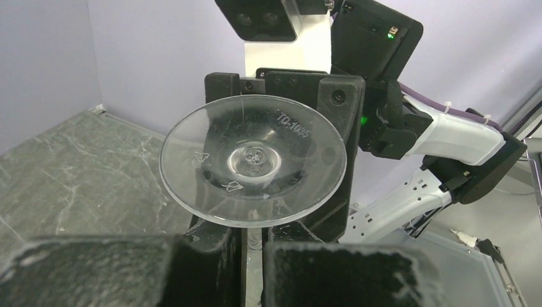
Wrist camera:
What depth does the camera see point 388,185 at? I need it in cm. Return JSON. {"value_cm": 74.2}
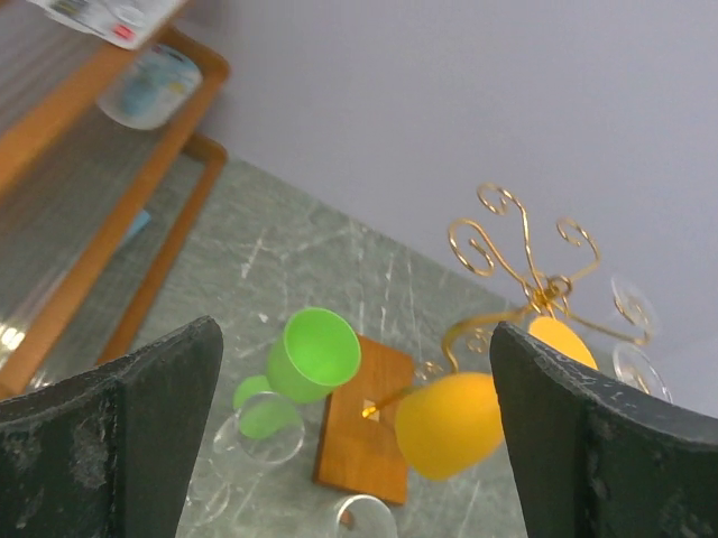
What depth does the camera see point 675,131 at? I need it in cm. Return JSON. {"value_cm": 66.3}
